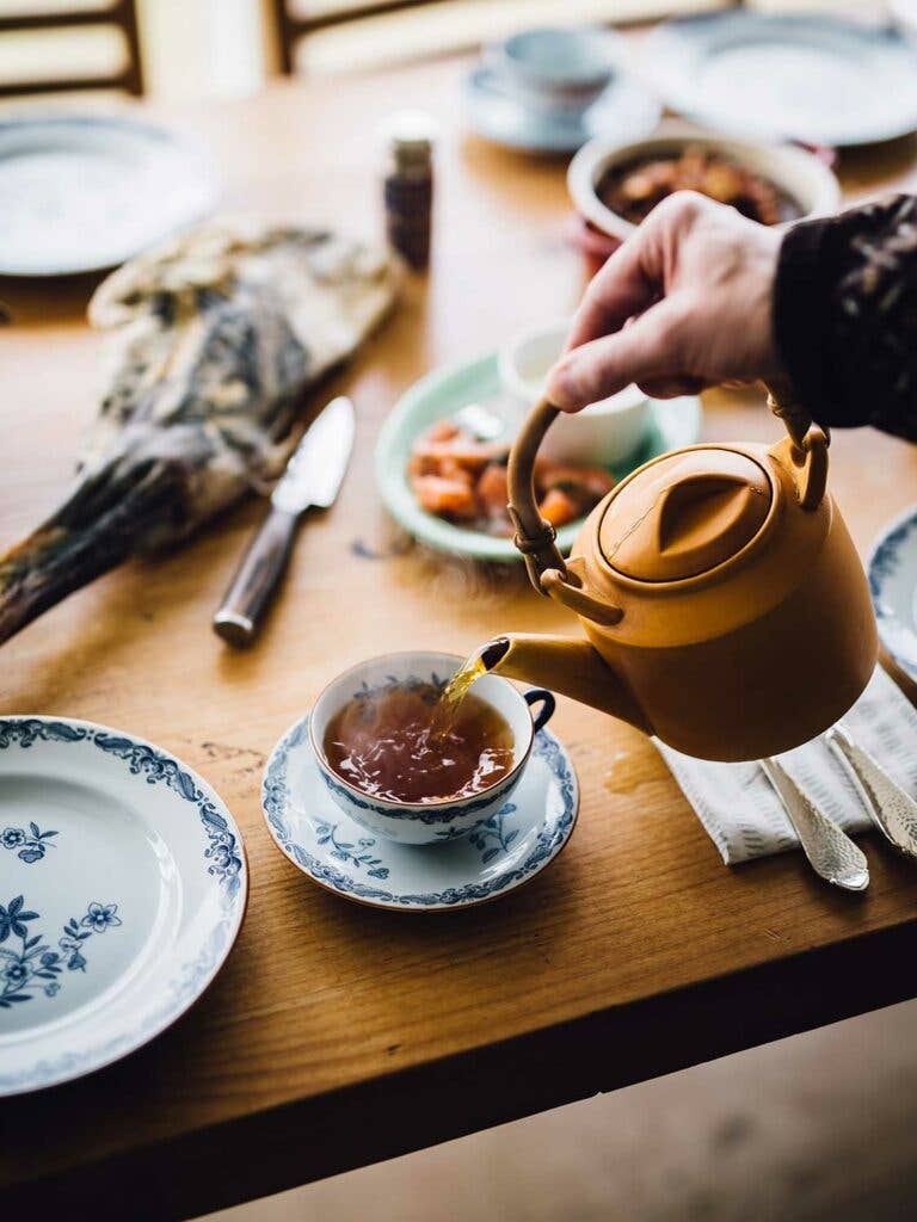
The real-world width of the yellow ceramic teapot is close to 16.4 centimetres.
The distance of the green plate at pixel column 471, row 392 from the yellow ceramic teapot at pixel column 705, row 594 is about 38.4 centimetres.
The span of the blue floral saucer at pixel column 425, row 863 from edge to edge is 14.1 centimetres.
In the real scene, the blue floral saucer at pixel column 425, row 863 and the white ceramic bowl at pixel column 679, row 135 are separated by 62.6 centimetres, point to point.
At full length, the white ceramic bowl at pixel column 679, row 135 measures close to 17.6 centimetres.
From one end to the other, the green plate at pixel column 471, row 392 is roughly 19.6 centimetres.
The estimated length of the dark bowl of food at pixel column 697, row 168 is 18.0 centimetres.
